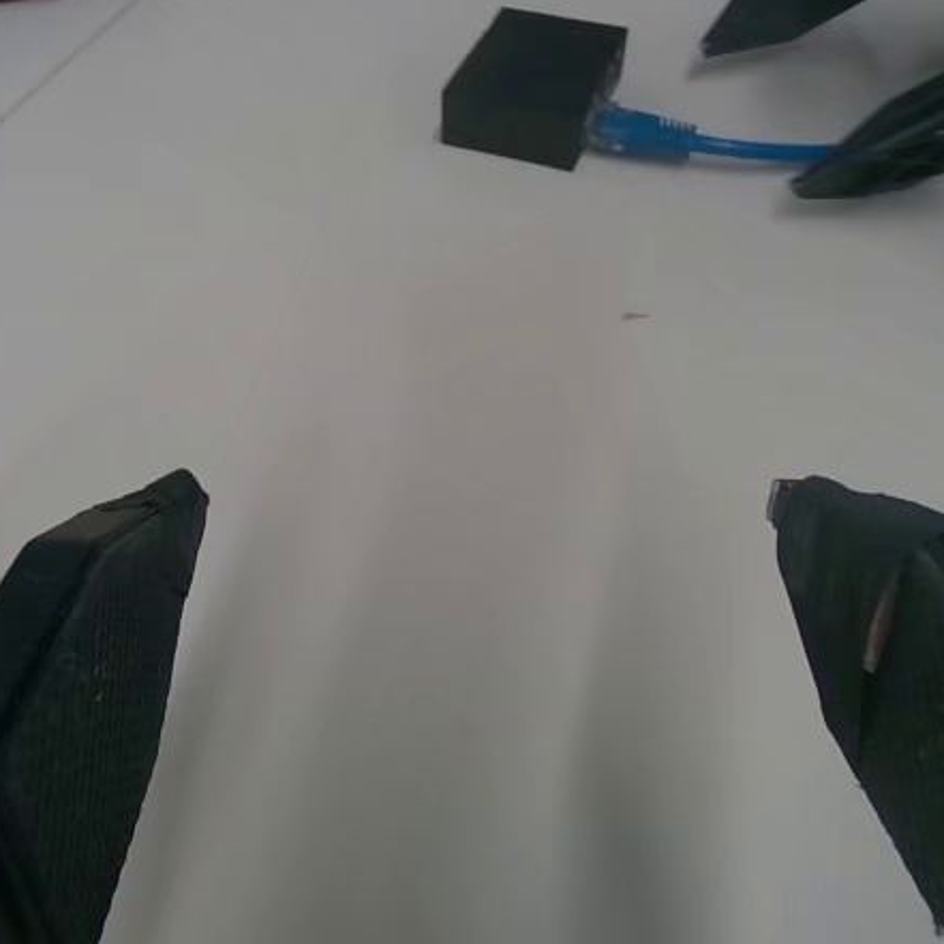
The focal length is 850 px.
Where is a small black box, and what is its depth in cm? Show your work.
Pixel: (523, 97)
Edges: (459, 69), (599, 100)
Span in pixels = sqrt((599 - 459)^2 + (100 - 69)^2) = 143 px
Real span: about 4.5 cm
Depth = focal length * real span / span in pixels = 850 * 4.5 / 143 = 26.7 cm
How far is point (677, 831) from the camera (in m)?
0.142
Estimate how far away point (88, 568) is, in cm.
7.1
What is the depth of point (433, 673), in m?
0.159
